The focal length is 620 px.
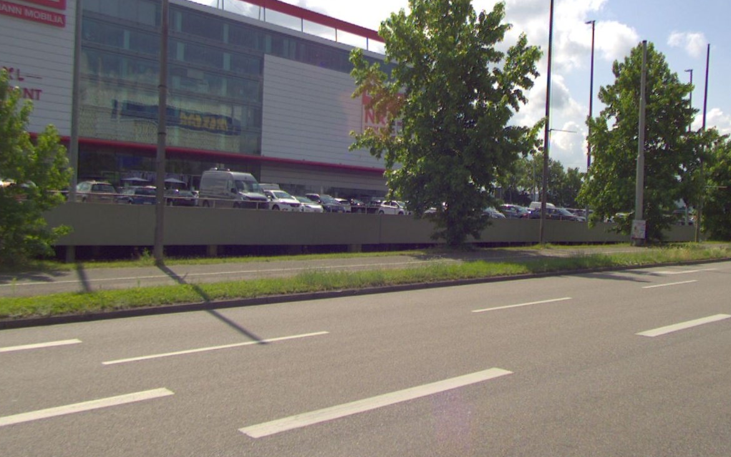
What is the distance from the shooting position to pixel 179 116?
76277 mm

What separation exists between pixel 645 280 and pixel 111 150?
64416 mm

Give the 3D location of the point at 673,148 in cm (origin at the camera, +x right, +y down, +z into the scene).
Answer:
(1627, -405, 3273)

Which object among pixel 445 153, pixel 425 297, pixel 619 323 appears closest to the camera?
pixel 619 323

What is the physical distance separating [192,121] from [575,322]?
74299 millimetres

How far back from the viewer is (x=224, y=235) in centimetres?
2217

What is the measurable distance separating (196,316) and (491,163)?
14348mm

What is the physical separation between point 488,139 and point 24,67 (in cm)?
6103

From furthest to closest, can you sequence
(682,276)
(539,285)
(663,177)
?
(663,177), (682,276), (539,285)

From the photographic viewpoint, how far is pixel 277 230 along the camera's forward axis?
2371cm

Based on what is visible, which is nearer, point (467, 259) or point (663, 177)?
point (467, 259)

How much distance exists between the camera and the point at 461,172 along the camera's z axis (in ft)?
67.4

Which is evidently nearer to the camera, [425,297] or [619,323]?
[619,323]

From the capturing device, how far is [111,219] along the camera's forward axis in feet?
63.7

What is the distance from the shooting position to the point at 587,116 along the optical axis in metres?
35.7

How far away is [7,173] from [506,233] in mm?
25929

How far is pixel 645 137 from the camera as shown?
3257 cm

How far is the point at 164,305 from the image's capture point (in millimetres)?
9587

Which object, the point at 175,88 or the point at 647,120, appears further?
the point at 175,88

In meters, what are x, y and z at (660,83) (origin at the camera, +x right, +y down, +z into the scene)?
(14.76, -6.97, 30.99)

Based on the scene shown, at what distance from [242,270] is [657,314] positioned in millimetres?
8644

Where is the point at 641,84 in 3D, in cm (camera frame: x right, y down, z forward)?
(1458, -731, 3262)

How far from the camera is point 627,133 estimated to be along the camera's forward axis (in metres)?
32.5
